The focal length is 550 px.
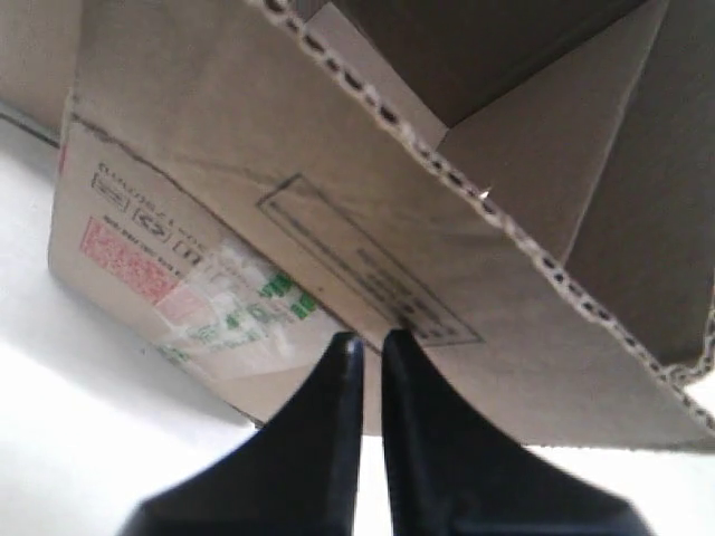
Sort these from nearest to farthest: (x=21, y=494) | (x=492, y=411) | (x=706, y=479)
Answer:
(x=492, y=411) < (x=21, y=494) < (x=706, y=479)

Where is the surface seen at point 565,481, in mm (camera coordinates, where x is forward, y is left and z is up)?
(62, -23, -26)

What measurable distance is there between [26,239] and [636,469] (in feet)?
1.679

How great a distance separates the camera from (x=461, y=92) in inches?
14.39

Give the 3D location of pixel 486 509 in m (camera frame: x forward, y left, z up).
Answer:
(0.054, -0.013, -0.025)

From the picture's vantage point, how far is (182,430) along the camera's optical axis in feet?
0.912

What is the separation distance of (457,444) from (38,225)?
0.255m

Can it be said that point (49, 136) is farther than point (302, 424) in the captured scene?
Yes

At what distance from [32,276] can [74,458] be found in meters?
0.085

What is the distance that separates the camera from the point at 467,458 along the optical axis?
2.67 inches

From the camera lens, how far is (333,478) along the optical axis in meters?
0.062

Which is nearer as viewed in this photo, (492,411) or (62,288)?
(492,411)

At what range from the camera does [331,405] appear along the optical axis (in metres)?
0.084

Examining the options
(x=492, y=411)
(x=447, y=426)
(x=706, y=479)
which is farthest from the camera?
(x=706, y=479)

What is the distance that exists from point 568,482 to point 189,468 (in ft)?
0.825

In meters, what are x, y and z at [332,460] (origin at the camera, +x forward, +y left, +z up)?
(0.067, 0.003, -0.026)

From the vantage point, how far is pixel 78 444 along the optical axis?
25.2cm

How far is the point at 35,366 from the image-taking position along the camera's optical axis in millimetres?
250

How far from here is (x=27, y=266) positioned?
25.8 cm

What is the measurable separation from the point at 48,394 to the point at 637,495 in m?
0.479

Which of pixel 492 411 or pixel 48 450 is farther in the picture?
pixel 48 450

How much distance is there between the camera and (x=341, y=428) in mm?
77

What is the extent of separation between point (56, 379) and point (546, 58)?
302mm
